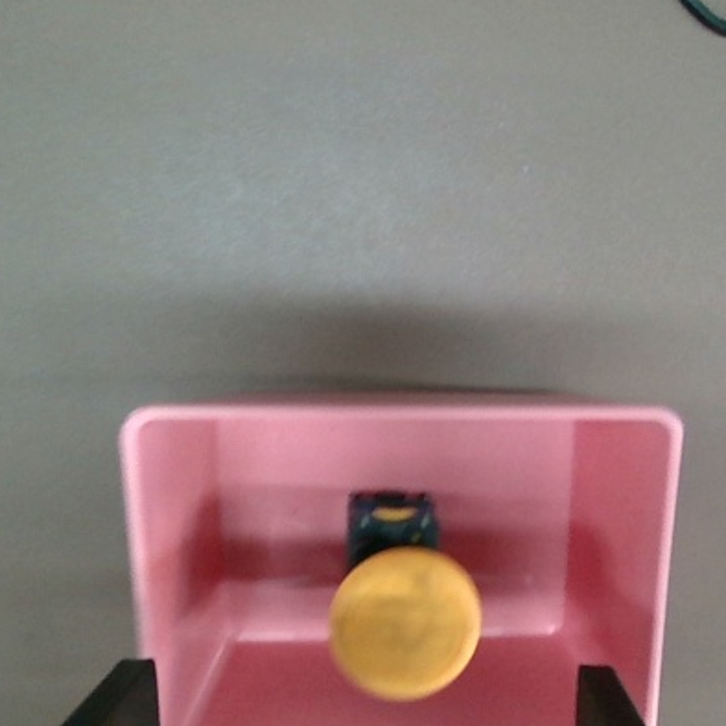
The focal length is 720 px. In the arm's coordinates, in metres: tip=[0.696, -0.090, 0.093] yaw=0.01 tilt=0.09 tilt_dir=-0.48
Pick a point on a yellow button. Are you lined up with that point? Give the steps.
Yellow button: pixel (406, 612)
Going straight down, the gripper lands at: (372, 651)
Gap right in the image ≈ 0.008 m
Gap up in the image ≈ 0.009 m
Image right, in the arm's axes = (cos(yaw), sin(yaw)) = (cos(0.01), sin(0.01)) = (1.000, 0.010)
Image up, in the arm's axes = (-sin(yaw), cos(yaw)) = (-0.010, 1.000)
Move = gap right * image right + gap up * image up = 0.008 * (1.000, 0.010) + 0.009 * (-0.010, 1.000) = (0.008, 0.009) m
Target = tip + move = (0.696, -0.090) + (0.008, 0.009) = (0.704, -0.081) m
Length of the move = sqrt(0.008^2 + 0.009^2) = 0.012 m
Lined up (within 0.02 m)? 0.012 < 0.02, so yes
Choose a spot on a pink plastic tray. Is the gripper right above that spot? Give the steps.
Pink plastic tray: pixel (553, 492)
Going straight down, the gripper lands at: (372, 651)
Gap right in the image ≈ 0.068 m
Gap up in the image ≈ 0.018 m
Image right, in the arm's axes = (cos(yaw), sin(yaw)) = (cos(0.01), sin(0.01)) = (1.000, 0.010)
Image up, in the arm's axes = (-sin(yaw), cos(yaw)) = (-0.010, 1.000)
Move = gap right * image right + gap up * image up = 0.068 * (1.000, 0.010) + 0.018 * (-0.010, 1.000) = (0.068, 0.019) m
Target = tip + move = (0.696, -0.090) + (0.068, 0.019) = (0.764, -0.071) m
Length of the move = sqrt(0.068^2 + 0.019^2) = 0.071 m
Lined up (within 0.02 m)? 0.071 >= 0.02, so no
